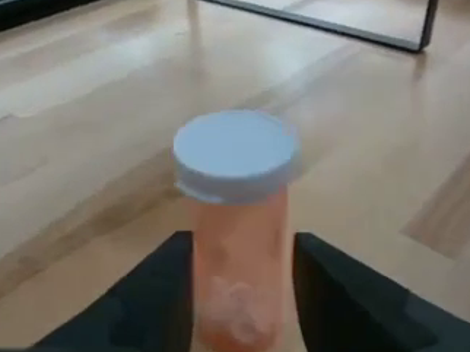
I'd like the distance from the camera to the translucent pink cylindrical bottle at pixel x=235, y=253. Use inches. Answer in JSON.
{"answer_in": 3.9}

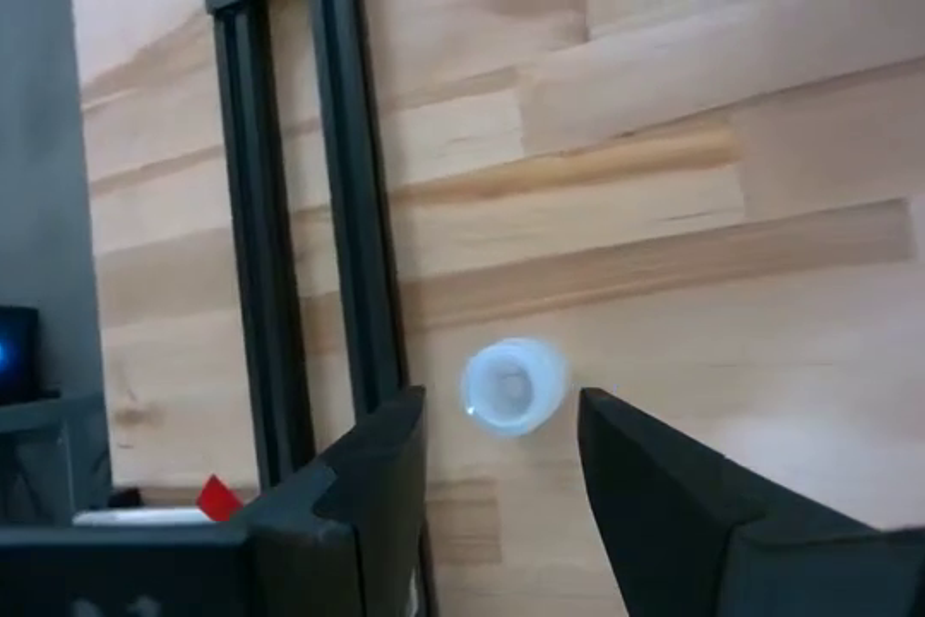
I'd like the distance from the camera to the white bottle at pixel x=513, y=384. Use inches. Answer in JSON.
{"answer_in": 7.5}

